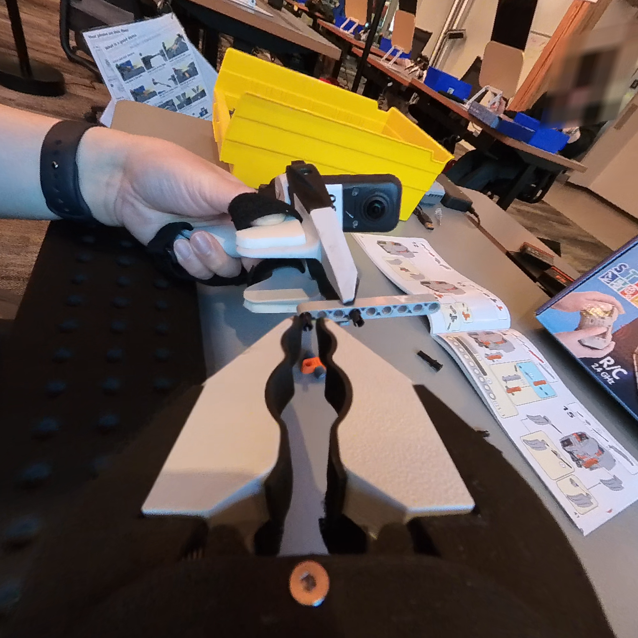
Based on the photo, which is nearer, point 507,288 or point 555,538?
point 555,538

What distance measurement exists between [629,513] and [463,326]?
195 mm

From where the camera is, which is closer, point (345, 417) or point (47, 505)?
point (345, 417)

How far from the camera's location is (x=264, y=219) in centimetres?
20.2

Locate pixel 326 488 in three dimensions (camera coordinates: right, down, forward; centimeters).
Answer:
(0.5, 9.8, 18.5)

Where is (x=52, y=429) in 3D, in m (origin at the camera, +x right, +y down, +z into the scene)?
(-0.120, 0.050, 0.145)

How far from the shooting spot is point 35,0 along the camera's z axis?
354.3 centimetres

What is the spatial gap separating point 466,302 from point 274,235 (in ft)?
0.861

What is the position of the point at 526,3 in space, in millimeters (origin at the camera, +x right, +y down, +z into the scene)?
(1107, -1671, 1978)

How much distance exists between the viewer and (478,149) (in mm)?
2189

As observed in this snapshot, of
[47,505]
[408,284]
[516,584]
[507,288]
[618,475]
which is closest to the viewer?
[516,584]

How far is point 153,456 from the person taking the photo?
0.072 metres

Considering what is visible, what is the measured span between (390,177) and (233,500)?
0.908 ft

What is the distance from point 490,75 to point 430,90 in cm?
37.3

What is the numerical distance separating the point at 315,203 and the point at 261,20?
1.510 m

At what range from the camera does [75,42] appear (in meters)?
1.714

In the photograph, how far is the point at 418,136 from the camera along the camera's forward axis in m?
0.537

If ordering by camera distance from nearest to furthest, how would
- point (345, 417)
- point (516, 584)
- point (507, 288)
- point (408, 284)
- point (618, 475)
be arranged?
point (516, 584) < point (345, 417) < point (618, 475) < point (408, 284) < point (507, 288)

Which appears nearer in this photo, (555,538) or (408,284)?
(555,538)

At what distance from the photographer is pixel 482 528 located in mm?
58

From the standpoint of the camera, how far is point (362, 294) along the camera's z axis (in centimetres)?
35.0

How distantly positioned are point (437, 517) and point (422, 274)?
383mm

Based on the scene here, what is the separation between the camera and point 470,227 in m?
0.620
